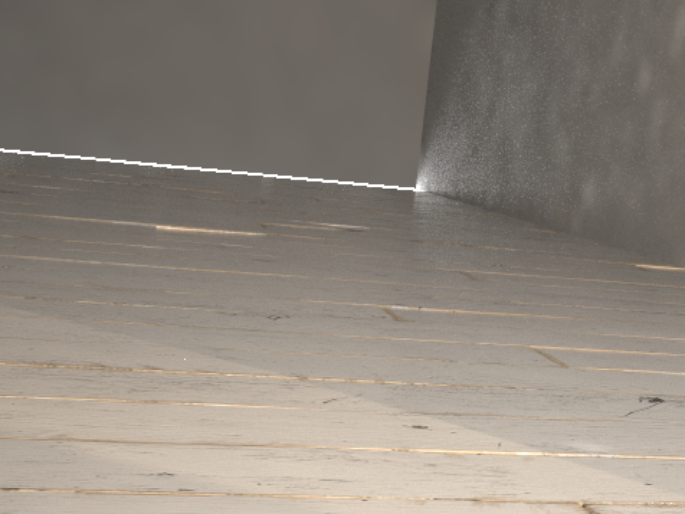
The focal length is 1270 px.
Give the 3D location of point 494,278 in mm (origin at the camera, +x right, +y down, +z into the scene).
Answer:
(340, 49, 2864)

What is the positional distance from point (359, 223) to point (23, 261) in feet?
5.59

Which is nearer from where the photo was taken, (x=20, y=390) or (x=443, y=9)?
(x=20, y=390)

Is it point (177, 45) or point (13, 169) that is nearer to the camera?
point (13, 169)

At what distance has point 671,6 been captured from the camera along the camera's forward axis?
379 centimetres

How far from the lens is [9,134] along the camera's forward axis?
6.09 m

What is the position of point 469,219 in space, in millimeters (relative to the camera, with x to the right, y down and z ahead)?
(466, -136, 4663)

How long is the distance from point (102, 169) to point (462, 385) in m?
3.92

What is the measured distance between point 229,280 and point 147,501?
4.45 feet

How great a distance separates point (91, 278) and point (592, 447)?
113 centimetres

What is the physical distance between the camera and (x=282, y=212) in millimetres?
4106

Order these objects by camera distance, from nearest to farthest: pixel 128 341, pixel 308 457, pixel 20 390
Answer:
pixel 308 457 < pixel 20 390 < pixel 128 341

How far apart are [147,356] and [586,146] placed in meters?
2.98

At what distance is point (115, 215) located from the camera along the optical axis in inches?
135

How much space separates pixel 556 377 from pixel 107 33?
474 centimetres

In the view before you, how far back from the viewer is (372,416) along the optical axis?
1427 millimetres

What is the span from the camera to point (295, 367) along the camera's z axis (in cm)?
166

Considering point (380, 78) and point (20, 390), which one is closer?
point (20, 390)

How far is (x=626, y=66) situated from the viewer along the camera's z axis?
408 cm

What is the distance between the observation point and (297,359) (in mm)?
1714

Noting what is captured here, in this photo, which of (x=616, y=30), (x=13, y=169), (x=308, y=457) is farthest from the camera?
(x=13, y=169)

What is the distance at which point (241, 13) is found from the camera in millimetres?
6227

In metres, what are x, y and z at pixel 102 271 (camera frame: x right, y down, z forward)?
(-0.43, 0.02, 2.36)
